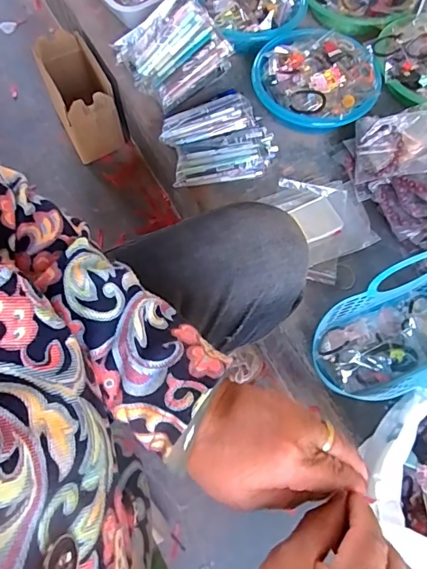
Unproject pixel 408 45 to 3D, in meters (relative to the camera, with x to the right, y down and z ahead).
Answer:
(0.359, -0.441, 0.777)

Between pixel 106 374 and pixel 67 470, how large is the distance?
2.73 inches

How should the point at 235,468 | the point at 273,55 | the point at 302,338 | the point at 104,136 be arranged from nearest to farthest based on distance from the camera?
1. the point at 235,468
2. the point at 302,338
3. the point at 273,55
4. the point at 104,136

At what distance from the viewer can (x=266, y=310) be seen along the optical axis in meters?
0.496

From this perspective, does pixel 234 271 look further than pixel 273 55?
No

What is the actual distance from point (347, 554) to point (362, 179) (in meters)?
0.605

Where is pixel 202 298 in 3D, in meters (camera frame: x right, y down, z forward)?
(-0.011, 0.012, 0.466)

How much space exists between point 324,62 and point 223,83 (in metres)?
0.195

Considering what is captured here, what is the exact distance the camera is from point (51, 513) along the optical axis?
0.222m

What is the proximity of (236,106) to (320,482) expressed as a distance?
64.7cm

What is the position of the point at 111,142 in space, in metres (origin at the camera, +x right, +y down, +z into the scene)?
(-0.231, -0.326, 1.000)

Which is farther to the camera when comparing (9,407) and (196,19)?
(196,19)

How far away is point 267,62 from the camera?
2.521 ft

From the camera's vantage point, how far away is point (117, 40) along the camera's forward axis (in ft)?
2.756

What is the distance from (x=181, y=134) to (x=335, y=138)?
285mm

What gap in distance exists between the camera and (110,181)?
1.007 metres

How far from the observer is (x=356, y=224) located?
0.747 m

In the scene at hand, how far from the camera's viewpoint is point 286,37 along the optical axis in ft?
2.632

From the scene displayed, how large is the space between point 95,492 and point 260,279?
270mm

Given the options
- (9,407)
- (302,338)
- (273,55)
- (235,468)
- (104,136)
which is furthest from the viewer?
(104,136)

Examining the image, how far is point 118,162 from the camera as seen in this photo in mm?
1019

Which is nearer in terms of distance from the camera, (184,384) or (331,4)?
(184,384)

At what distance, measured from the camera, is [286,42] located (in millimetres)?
798
